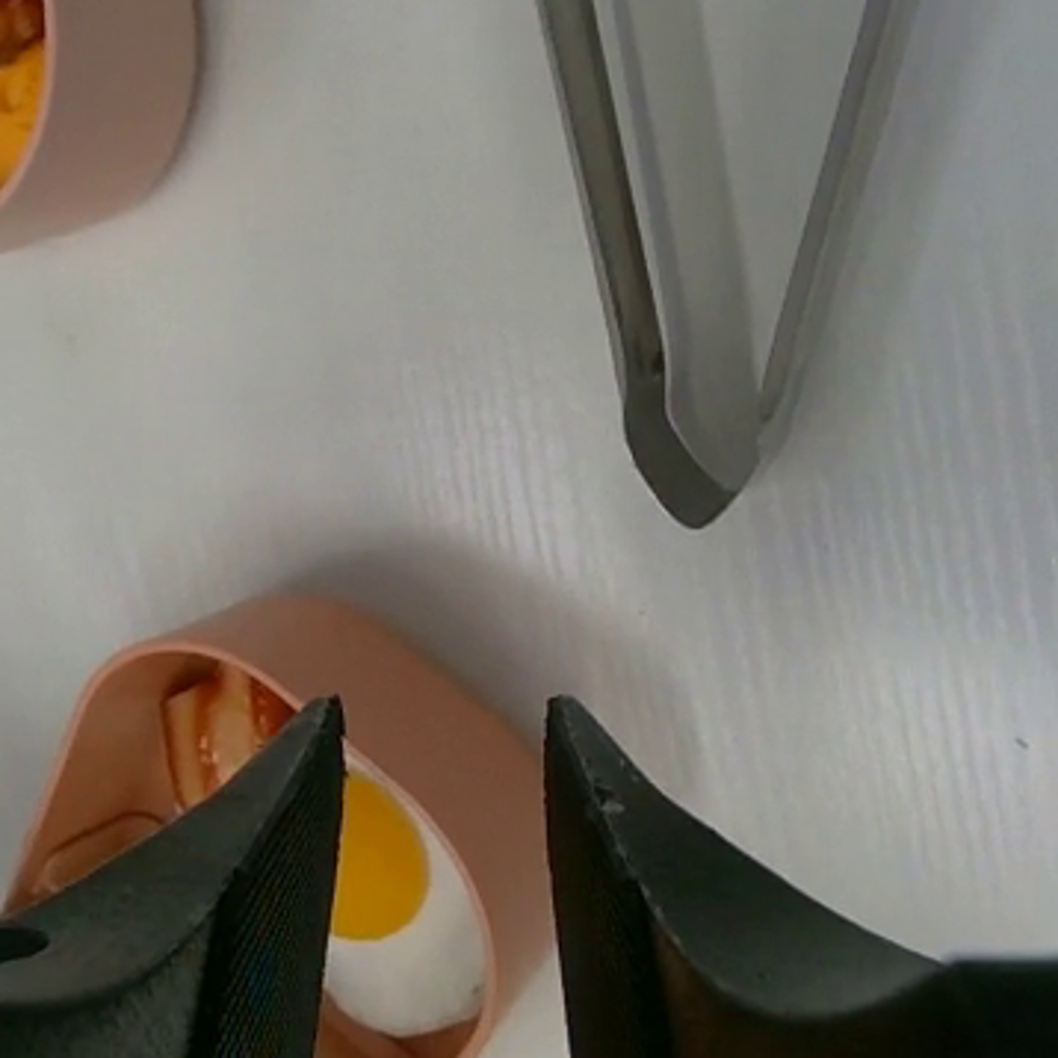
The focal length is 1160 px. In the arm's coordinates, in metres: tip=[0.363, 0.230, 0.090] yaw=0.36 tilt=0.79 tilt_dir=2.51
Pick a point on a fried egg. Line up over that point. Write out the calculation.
Fried egg: pixel (403, 973)
Spot straight below the gripper: (640, 585)
Gap right in the picture ~ -0.050 m
Gap up in the picture ~ -0.095 m
Picture right, in the arm's axes = (cos(yaw), sin(yaw)) = (cos(0.36), sin(0.36)) = (0.936, 0.352)
Picture up, in the arm's axes = (-sin(yaw), cos(yaw)) = (-0.352, 0.936)
Move = gap right * picture right + gap up * picture up = -0.050 * (0.936, 0.352) + (-0.095) * (-0.352, 0.936) = (-0.013, -0.107) m
Target = tip + move = (0.363, 0.230) + (-0.013, -0.107) = (0.350, 0.123) m
Length of the move = sqrt((-0.013)**2 + (-0.107)**2) = 0.108 m
Already lined up (within 0.02 m)? 0.108 >= 0.02, so no
